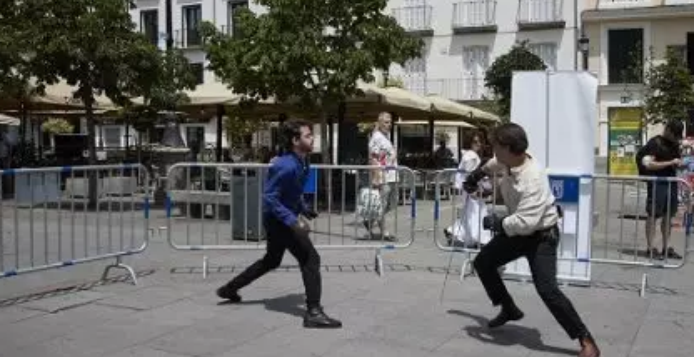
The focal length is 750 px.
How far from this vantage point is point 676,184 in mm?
8964

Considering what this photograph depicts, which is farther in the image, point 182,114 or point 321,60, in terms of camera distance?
point 182,114

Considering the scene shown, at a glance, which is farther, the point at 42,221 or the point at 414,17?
the point at 414,17

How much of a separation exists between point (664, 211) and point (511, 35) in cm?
2542

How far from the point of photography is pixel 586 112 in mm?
7485

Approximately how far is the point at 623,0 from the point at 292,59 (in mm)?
21689

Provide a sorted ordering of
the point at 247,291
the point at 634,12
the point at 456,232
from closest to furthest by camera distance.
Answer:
the point at 247,291, the point at 456,232, the point at 634,12

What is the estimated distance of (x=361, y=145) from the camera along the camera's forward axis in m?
25.6

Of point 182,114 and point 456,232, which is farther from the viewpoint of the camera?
point 182,114

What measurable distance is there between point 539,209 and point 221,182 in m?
5.65

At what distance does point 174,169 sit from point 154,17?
35.9 metres

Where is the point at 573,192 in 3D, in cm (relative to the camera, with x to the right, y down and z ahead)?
(231, 14, 748)

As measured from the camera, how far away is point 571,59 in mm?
31755

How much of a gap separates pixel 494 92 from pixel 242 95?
57.4 feet

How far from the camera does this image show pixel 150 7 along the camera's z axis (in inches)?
1691

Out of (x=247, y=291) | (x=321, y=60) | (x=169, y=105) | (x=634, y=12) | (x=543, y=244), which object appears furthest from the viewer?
(x=634, y=12)

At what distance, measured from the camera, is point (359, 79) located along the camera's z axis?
15242mm

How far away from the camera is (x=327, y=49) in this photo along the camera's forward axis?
48.4 ft

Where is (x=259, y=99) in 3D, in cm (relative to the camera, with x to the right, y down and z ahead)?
(-183, -167, 1588)

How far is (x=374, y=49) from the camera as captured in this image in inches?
591

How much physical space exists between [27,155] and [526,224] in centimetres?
2202

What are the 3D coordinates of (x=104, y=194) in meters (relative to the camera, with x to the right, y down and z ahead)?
(-2.60, 0.17, 8.20)

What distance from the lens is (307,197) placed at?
419 inches
